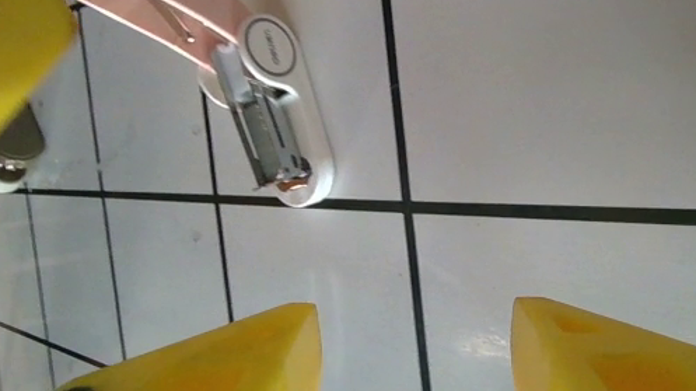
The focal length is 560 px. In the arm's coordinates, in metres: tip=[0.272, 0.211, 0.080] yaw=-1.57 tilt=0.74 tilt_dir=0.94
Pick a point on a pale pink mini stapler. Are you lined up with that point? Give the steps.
Pale pink mini stapler: pixel (248, 55)
Going straight down, the gripper lands at: (563, 239)
Offset right in the image ≈ -0.089 m
Offset up in the image ≈ 0.052 m
Image right, in the arm's axes = (cos(yaw), sin(yaw)) = (cos(-1.57), sin(-1.57)) = (0.001, -1.000)
Image up, in the arm's axes = (-sin(yaw), cos(yaw)) = (1.000, 0.001)
Move = offset right × image right + offset up × image up = -0.089 × (0.001, -1.000) + 0.052 × (1.000, 0.001) = (0.052, 0.089) m
Goal = tip + move = (0.272, 0.211) + (0.052, 0.089) = (0.324, 0.300) m
Length of the move = √(0.052² + 0.089²) = 0.103 m
Lined up (within 0.02 m)? 0.103 ≥ 0.02, so no
